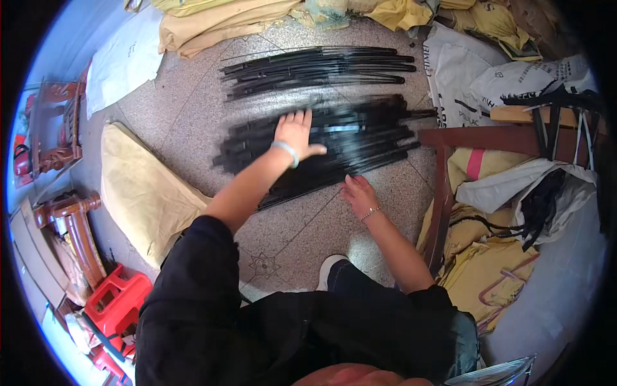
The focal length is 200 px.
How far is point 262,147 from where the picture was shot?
50.5 cm

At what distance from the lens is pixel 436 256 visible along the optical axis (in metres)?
0.447

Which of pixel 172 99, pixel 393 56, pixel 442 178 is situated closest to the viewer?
pixel 442 178

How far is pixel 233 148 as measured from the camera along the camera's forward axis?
0.506 metres

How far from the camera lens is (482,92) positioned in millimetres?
386

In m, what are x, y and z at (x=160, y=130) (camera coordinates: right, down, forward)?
(-0.562, -0.212, 0.551)

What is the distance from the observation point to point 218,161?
54.7cm

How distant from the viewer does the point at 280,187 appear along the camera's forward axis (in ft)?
1.816

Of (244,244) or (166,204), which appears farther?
(244,244)

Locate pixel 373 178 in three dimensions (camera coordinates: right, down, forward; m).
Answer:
(0.178, -0.027, 0.550)

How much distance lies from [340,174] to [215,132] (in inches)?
15.62

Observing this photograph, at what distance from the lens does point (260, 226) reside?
599 mm

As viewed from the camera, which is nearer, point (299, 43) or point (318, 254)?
point (299, 43)

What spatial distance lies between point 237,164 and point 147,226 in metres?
0.327

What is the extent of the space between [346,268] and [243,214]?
290 millimetres

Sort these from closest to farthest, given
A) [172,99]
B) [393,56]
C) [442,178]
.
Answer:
1. [442,178]
2. [393,56]
3. [172,99]

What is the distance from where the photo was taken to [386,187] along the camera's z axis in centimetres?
55.4

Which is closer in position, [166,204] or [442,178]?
[442,178]

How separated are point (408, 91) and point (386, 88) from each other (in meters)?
0.071

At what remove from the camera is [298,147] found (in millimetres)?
420

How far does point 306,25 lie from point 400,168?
52.4cm

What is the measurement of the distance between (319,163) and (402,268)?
33.8cm

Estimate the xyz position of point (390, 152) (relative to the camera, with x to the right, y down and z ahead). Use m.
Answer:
(0.225, -0.101, 0.527)
